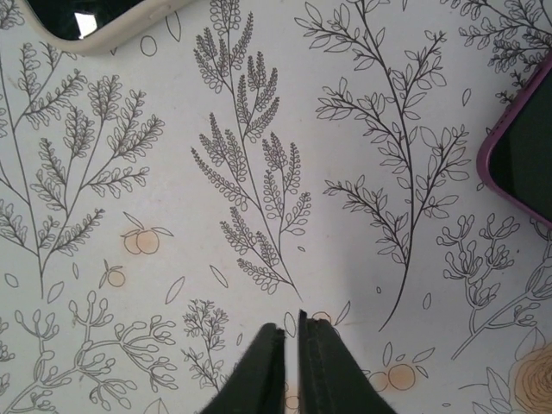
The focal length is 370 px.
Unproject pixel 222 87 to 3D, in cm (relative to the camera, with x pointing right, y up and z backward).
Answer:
(-1.8, 4.0, -12.7)

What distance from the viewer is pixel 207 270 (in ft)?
0.468

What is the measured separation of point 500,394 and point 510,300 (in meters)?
0.043

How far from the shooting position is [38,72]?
0.129 m

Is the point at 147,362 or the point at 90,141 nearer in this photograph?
the point at 90,141

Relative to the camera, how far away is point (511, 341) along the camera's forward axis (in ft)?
0.468

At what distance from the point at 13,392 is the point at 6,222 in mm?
76

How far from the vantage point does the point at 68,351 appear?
6.07 inches

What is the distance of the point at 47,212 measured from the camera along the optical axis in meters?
0.141

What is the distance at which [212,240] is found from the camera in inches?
5.50

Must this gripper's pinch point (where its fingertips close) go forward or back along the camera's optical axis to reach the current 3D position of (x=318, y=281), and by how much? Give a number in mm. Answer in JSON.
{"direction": "forward", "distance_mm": 46}

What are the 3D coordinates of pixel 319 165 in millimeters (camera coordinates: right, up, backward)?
(16, 15, -131)

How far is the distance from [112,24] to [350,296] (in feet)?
0.402

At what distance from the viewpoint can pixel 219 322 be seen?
0.147 meters

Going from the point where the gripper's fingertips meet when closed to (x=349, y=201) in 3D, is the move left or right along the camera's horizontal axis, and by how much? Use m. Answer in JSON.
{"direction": "right", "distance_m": 0.021}

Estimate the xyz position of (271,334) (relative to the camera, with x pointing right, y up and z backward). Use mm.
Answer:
(-1, -28, -82)

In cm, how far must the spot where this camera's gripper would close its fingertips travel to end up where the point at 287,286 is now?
4.8

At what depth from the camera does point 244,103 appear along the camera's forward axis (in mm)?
127

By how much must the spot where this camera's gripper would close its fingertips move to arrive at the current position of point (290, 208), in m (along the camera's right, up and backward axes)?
(-0.001, 0.034, -0.040)

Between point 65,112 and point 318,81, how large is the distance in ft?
0.291

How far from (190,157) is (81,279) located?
0.066 meters

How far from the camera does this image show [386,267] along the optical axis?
0.138 metres

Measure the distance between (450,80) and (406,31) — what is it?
0.022 m

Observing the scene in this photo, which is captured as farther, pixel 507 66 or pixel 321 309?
pixel 321 309

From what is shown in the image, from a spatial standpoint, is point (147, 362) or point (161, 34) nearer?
point (161, 34)
